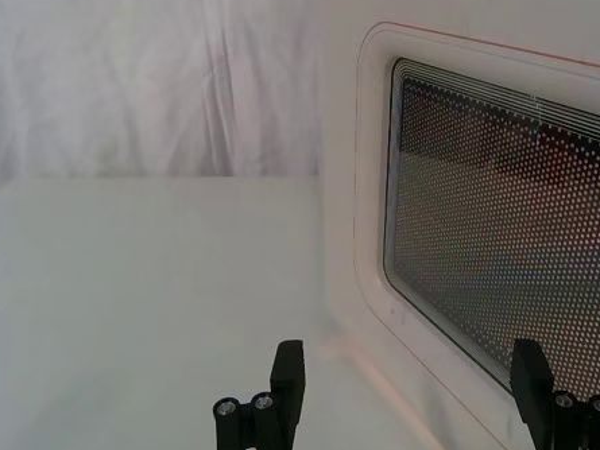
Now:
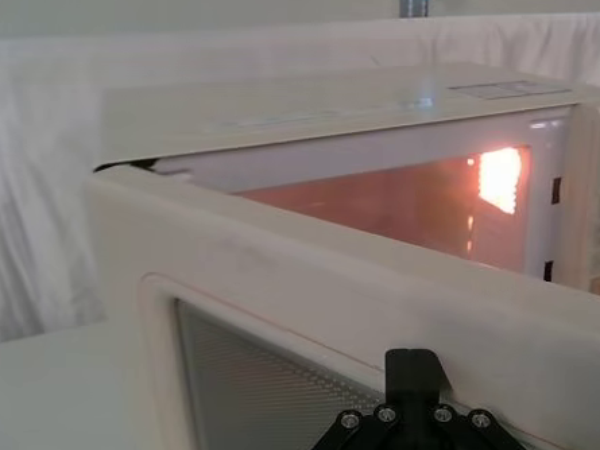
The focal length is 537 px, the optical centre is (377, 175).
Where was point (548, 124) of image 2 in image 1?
out of view
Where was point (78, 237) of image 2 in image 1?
[274, 99]
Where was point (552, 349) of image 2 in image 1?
out of view
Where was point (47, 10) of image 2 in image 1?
out of view
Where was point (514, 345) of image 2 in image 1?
out of view
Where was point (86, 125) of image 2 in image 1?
out of view
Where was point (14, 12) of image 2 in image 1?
out of view
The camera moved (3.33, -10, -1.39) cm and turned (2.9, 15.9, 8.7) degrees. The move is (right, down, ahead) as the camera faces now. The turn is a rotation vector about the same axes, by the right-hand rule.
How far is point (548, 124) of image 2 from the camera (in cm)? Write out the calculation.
In image 1: out of view, so can't triangulate
Depth by eye: about 41.6 cm
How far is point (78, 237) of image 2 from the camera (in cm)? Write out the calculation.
In image 1: (274, 99)
Lens distortion: small
With the camera's turn undone = (274, 99) rotated by (-2.9, -15.9, -8.7) degrees = (98, 150)
Shift in y = 150 - 237 = -87 px
Pixels from centre = 150 - 175 = -25 px
Depth = (focal length * move down - pixels from centre * move ahead) / shift = (537 * (-10) - (-25) * (-1.39)) / (-87) = (-5370 - 34.75) / (-87) = -5404.75 / (-87) = 62.1 cm
